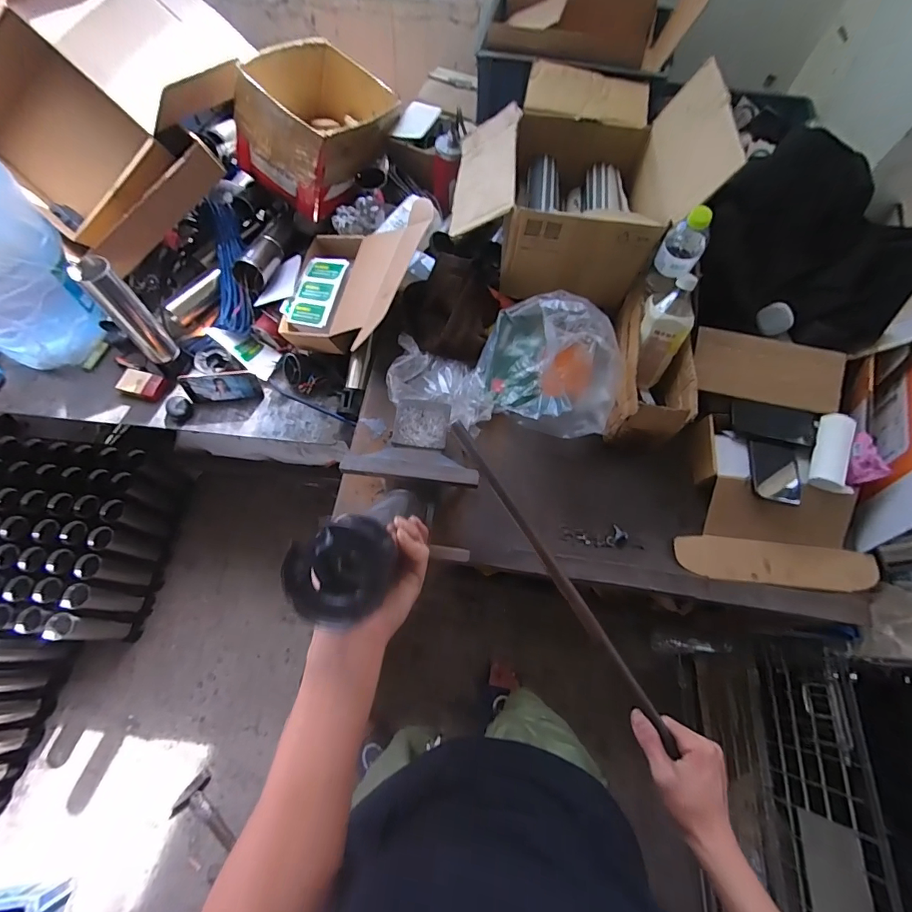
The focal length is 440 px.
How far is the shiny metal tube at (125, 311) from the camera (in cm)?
89.6
